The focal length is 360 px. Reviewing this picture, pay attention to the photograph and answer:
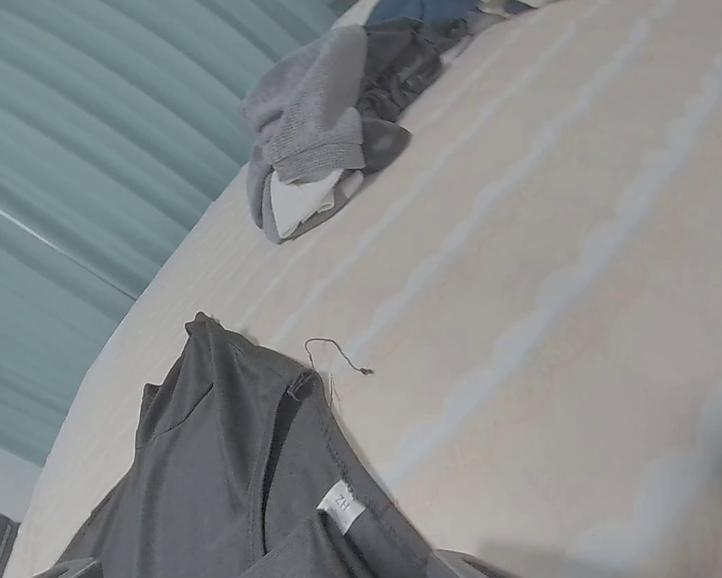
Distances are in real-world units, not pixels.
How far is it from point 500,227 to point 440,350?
7.6 centimetres

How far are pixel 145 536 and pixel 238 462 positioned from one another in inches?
4.59

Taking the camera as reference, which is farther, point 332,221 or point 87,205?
point 87,205

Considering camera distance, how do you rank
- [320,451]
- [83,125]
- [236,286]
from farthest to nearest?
1. [83,125]
2. [236,286]
3. [320,451]

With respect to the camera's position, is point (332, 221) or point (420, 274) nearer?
point (420, 274)

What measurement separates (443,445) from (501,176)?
0.534ft

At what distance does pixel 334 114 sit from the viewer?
323 millimetres

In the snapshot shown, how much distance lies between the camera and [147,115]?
124.6 centimetres

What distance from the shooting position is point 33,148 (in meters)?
1.084

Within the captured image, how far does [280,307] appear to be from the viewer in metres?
0.294

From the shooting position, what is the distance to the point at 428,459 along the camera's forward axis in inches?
5.23

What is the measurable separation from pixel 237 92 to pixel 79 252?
977mm

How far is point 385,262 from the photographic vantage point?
0.794 feet

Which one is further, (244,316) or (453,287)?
(244,316)

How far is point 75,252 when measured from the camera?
130.9 cm

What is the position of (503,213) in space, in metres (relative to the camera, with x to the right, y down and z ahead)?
(0.077, -0.042, 0.199)

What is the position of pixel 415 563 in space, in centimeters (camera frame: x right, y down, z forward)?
(2.5, 9.2, 10.4)

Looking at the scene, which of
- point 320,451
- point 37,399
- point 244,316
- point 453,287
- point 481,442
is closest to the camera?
point 481,442

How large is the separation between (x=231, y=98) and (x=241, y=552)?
1.579 metres

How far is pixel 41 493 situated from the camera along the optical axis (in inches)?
23.61

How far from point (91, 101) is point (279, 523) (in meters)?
1.653

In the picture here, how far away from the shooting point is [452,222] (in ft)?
0.733

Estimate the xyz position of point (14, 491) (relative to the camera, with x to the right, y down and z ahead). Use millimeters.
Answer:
(-2239, 1234, 1357)
